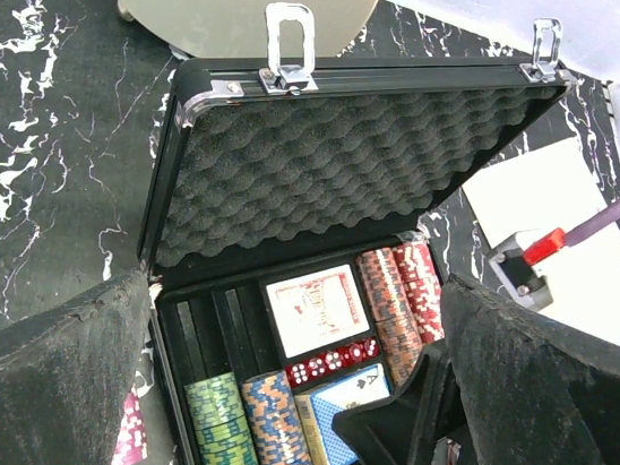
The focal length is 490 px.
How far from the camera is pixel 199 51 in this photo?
471 mm

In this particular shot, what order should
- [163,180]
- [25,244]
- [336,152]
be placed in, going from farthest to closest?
[25,244] > [336,152] > [163,180]

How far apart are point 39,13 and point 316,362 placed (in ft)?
1.323

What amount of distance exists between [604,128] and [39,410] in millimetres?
916

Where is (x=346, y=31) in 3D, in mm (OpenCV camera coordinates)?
(31, -171, 412)

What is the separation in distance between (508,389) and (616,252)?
70.5 centimetres

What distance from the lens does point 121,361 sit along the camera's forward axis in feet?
0.410

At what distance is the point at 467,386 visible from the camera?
0.128 meters

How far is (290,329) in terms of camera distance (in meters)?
0.431

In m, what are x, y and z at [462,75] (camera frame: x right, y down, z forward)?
(0.093, -0.097, 0.299)

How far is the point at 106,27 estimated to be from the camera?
461 mm

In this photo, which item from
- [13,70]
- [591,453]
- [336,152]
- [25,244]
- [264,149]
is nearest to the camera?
[591,453]

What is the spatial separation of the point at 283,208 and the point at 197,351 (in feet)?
0.451

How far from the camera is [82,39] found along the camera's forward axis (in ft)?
1.464

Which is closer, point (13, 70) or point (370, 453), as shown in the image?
point (370, 453)

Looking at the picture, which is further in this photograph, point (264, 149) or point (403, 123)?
point (403, 123)

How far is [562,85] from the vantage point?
348 mm

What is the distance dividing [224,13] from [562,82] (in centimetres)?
27.6

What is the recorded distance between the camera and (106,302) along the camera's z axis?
0.116 meters

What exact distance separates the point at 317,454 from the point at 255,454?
5.7 cm

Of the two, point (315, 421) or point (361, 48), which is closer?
point (315, 421)

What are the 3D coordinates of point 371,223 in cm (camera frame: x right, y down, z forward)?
(6.1, -0.9, 48.4)

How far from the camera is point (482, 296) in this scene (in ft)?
0.391
